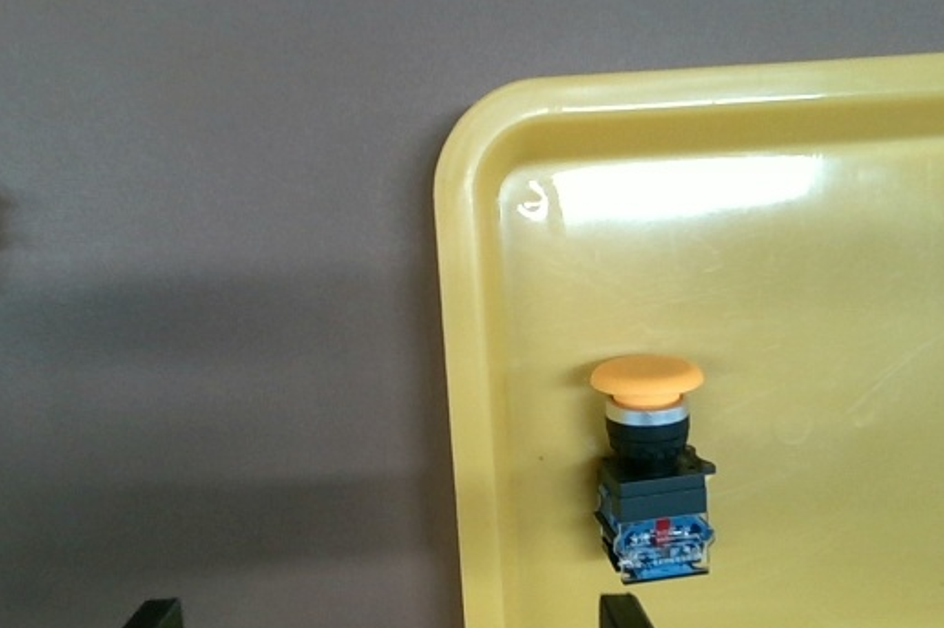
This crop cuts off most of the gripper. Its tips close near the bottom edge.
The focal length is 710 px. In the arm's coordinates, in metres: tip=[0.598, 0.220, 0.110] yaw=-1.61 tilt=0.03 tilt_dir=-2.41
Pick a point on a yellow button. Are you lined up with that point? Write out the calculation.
Yellow button: pixel (649, 466)
Spot straight below the gripper: (402, 465)
Error right in the picture ≈ 0.089 m
Error up in the picture ≈ 0.005 m
Picture right, in the arm's axes = (cos(yaw), sin(yaw)) = (cos(-1.61), sin(-1.61)) = (-0.039, -0.999)
Picture up, in the arm's axes = (-sin(yaw), cos(yaw)) = (0.999, -0.039)
Move = error right × picture right + error up × picture up = 0.089 × (-0.039, -0.999) + 0.005 × (0.999, -0.039) = (0.002, -0.089) m
Target = tip + move = (0.598, 0.220) + (0.002, -0.089) = (0.600, 0.131) m
Length of the move = √(0.002² + (-0.089)²) = 0.089 m
Lined up (within 0.02 m)? 0.089 ≥ 0.02, so no
